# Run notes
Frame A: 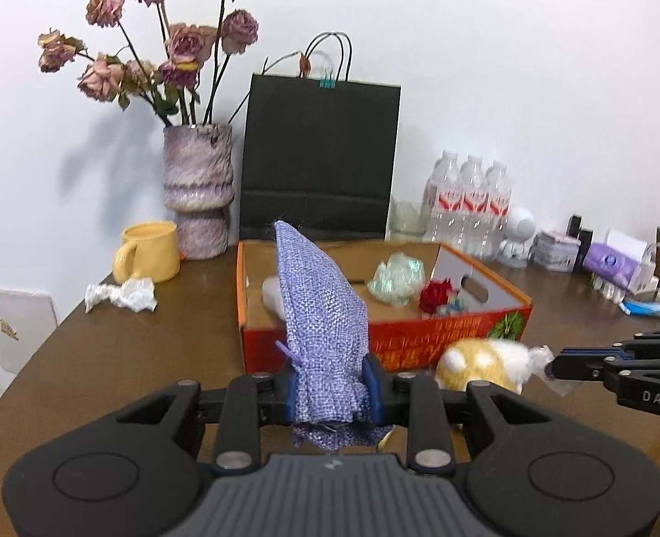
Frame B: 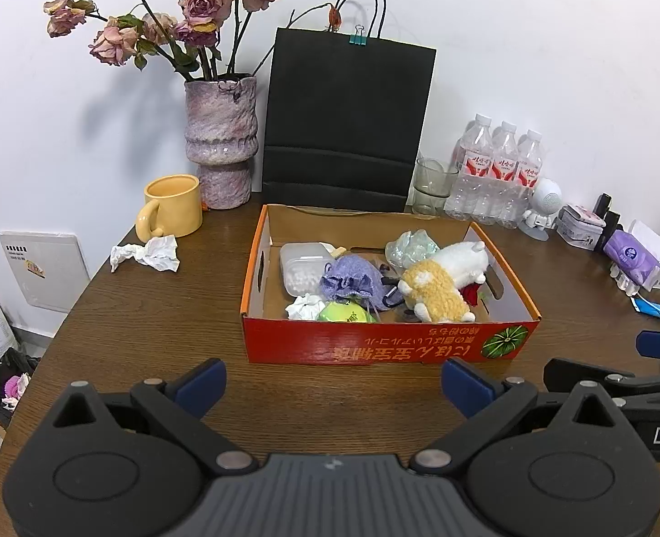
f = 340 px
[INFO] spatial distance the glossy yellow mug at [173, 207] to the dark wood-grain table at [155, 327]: 21 cm
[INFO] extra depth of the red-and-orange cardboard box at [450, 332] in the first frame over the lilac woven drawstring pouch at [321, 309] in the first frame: 17 cm
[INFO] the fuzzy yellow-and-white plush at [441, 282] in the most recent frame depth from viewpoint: 37 cm
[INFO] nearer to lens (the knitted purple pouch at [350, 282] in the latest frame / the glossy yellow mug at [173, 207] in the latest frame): The knitted purple pouch
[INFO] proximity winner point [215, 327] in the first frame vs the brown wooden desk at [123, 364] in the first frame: The brown wooden desk at [123, 364] in the first frame
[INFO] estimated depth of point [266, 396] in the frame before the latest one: 10 cm
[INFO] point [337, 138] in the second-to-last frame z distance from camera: 53 cm
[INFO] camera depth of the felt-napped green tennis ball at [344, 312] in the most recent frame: 36 cm
